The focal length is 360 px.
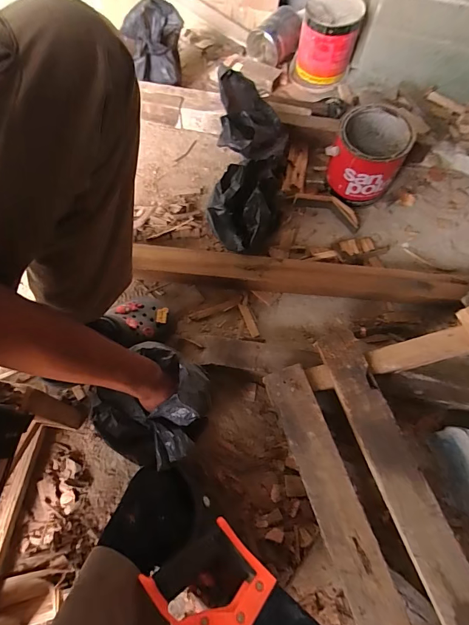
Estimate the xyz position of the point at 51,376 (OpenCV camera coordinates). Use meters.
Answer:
(-0.194, 0.068, 0.379)

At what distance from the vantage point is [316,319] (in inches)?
29.86

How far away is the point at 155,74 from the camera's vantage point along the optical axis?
94.7 cm

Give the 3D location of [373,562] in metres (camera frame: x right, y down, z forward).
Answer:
(0.177, 0.318, 0.469)

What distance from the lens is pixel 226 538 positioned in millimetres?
471

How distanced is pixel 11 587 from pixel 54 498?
0.126 m

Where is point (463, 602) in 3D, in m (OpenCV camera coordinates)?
(0.271, 0.345, 0.442)

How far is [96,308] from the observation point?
0.496 metres

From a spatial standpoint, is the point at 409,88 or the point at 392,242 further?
the point at 409,88

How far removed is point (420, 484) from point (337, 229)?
551 millimetres

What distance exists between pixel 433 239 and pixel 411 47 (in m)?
0.552

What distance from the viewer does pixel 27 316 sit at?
1.075ft

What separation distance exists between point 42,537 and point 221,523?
0.307m

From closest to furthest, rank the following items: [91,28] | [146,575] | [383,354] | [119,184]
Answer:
[91,28] < [119,184] < [146,575] < [383,354]

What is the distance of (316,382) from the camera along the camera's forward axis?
1.904ft

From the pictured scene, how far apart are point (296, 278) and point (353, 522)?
427mm

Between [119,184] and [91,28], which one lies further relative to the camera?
[119,184]

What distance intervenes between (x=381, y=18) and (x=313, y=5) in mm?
195

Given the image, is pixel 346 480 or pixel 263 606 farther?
pixel 346 480

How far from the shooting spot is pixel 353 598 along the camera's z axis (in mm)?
462

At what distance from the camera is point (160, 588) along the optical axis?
0.426m

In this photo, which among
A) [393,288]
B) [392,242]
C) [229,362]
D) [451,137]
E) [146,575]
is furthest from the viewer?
[451,137]

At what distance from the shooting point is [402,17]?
3.203 ft
